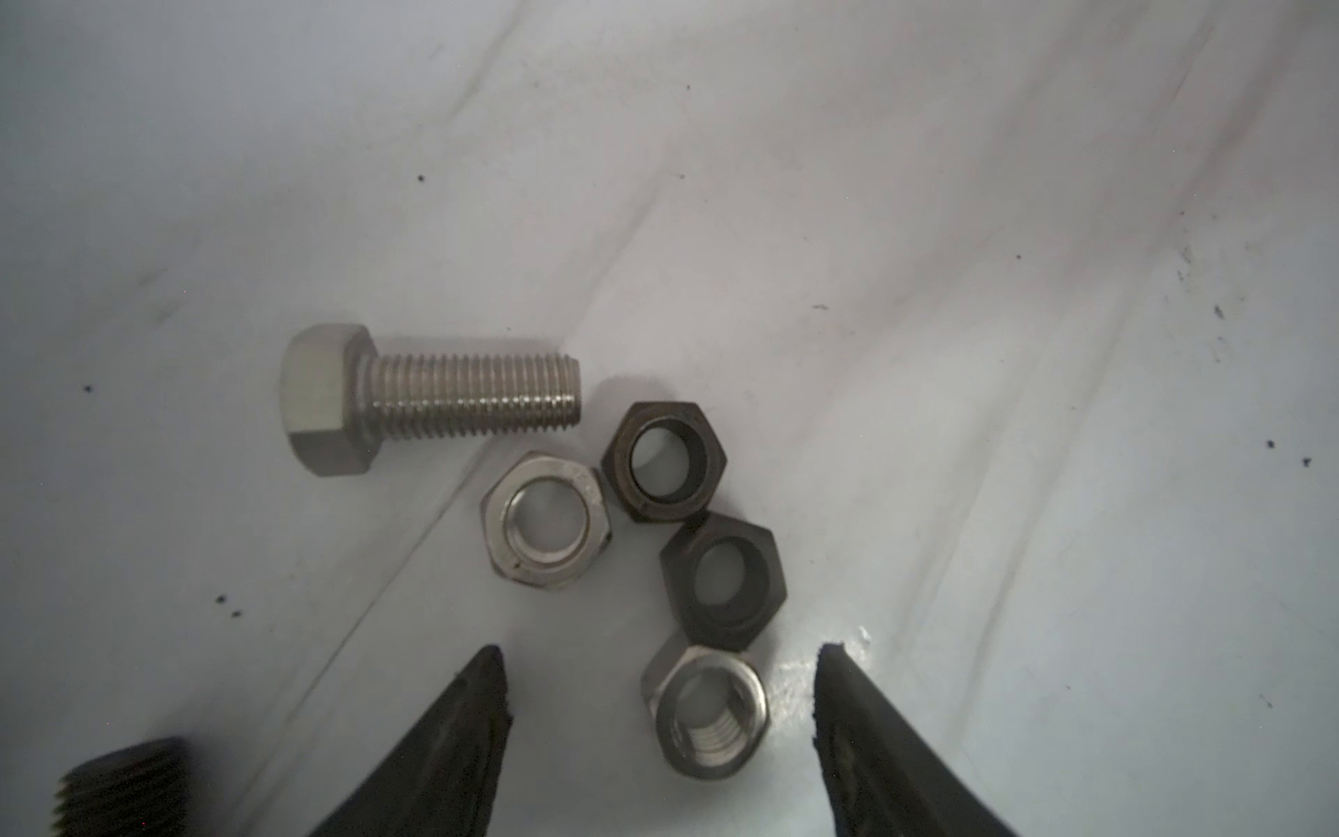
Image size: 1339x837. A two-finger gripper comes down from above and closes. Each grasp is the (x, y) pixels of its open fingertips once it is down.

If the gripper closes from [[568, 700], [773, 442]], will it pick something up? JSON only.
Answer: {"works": true}

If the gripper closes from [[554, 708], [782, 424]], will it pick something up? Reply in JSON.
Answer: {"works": true}

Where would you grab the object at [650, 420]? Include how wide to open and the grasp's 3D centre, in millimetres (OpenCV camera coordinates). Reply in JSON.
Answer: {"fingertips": [[542, 739], [781, 398]], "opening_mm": 86, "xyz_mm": [2, 31, 104]}

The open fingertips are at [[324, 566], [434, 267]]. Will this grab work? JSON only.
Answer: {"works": true}

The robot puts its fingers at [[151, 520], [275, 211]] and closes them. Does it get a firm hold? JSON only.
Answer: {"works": false, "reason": "misses"}

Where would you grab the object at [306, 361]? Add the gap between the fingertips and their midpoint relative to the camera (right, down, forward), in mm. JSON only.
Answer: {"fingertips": [[440, 498], [460, 315]], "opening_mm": 36, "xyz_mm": [-44, 0, 98]}

